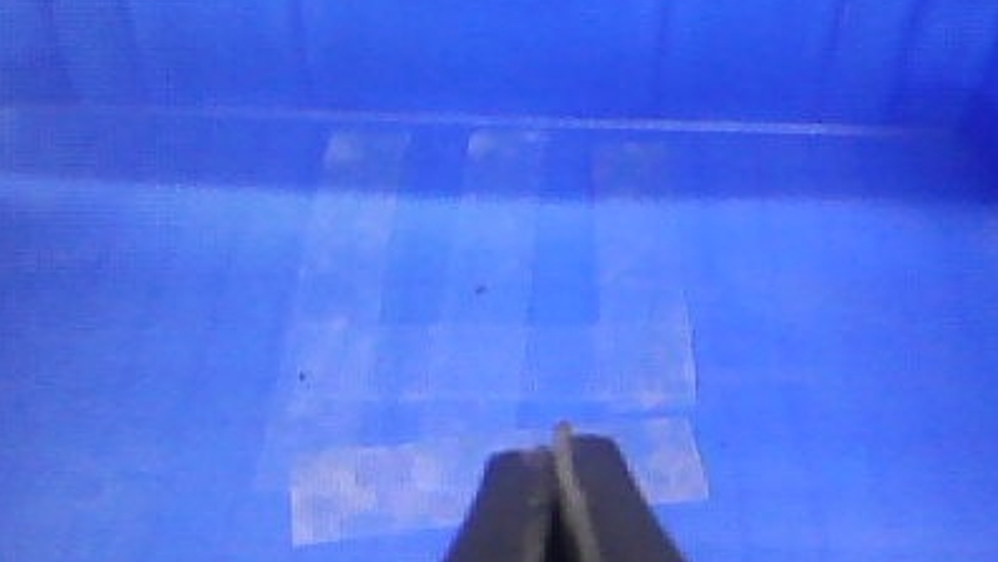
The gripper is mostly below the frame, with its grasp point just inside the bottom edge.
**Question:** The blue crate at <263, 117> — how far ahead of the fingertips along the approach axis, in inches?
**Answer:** 14.9 in.

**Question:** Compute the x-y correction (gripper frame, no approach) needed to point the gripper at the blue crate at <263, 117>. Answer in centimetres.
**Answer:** Left by 11.3 cm, then down by 7.2 cm.

